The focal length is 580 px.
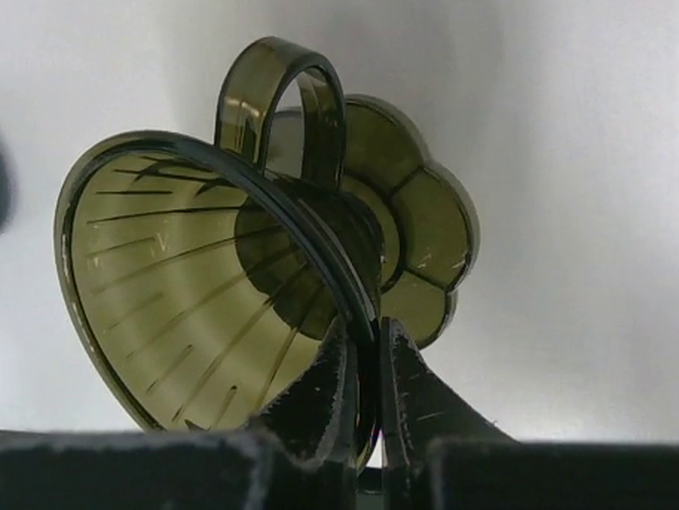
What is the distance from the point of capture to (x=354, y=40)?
0.221 meters

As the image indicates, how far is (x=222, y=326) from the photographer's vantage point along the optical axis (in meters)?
0.190

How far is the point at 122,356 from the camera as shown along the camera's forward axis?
0.178m

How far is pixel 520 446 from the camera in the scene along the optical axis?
3.3 centimetres

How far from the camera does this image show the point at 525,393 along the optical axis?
0.822 feet

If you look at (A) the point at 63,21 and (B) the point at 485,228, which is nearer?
(B) the point at 485,228

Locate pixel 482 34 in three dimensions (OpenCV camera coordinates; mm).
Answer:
(50, -77, 201)

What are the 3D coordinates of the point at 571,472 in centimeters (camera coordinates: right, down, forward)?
(1.3, 1.2, 3.1)

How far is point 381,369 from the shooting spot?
0.108 meters

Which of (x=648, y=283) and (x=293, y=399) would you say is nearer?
(x=293, y=399)

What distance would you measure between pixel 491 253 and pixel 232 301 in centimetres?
10.5

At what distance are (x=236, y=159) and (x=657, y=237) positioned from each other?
0.156 m

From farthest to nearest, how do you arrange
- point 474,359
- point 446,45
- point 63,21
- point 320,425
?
point 63,21 > point 474,359 > point 446,45 > point 320,425

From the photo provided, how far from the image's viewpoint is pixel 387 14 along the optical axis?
0.695 ft

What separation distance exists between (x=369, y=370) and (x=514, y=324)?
143 mm

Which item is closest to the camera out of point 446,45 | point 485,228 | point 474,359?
point 446,45

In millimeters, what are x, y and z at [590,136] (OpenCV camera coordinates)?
(88, -42, 198)

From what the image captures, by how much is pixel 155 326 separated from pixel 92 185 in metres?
0.049

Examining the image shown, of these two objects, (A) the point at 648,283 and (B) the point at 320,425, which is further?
(A) the point at 648,283

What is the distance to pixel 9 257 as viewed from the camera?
0.363 meters

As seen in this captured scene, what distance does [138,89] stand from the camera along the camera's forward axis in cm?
27.2

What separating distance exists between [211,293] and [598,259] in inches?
5.56

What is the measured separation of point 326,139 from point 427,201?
5.3cm
